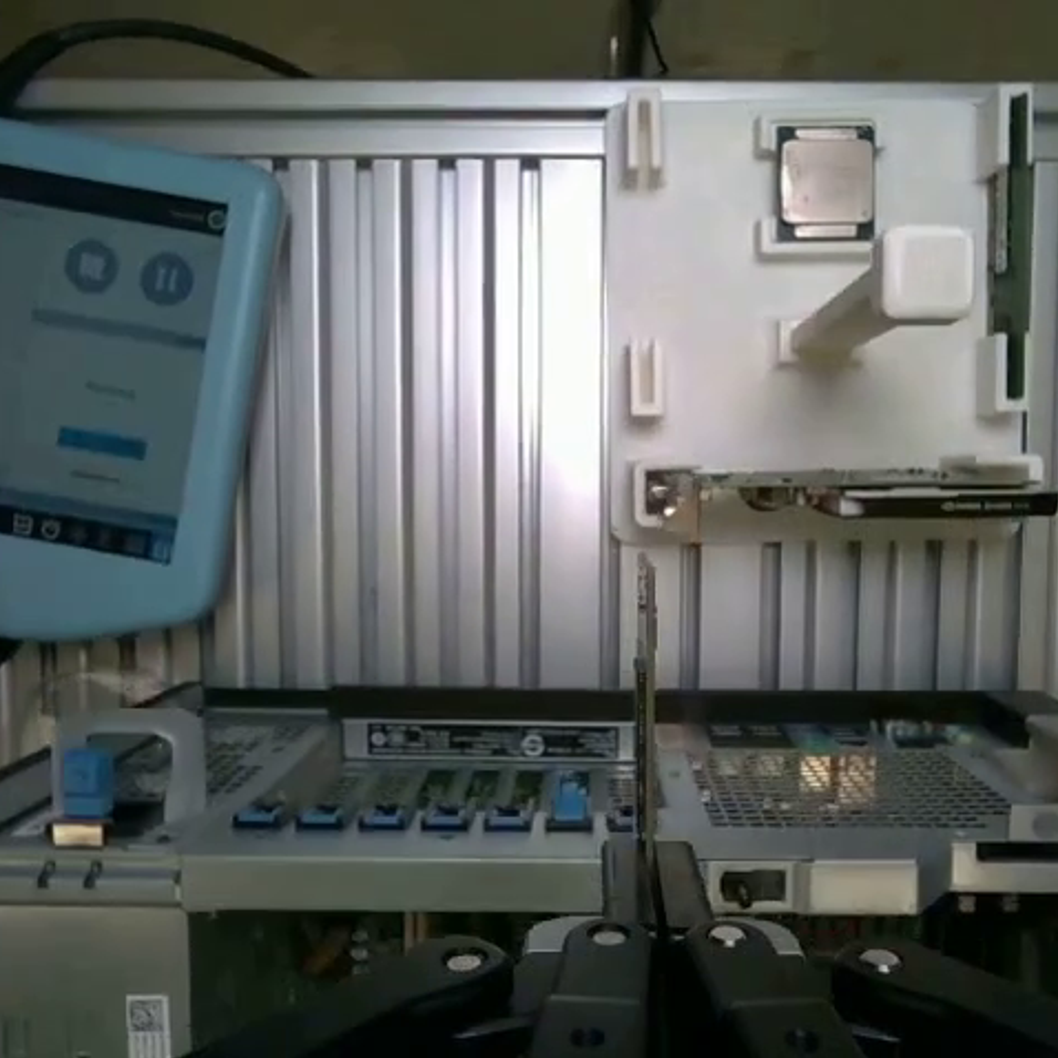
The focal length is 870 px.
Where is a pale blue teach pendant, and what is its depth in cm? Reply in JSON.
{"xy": [56, 355], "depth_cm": 39.2}
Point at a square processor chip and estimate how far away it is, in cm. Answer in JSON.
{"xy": [826, 178], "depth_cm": 39.7}
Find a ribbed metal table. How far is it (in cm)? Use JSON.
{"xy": [434, 397], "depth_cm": 42.3}
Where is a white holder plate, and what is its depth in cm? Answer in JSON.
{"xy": [729, 288], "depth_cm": 41.2}
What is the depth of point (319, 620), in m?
0.428
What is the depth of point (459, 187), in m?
0.418
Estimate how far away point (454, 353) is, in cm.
42.5
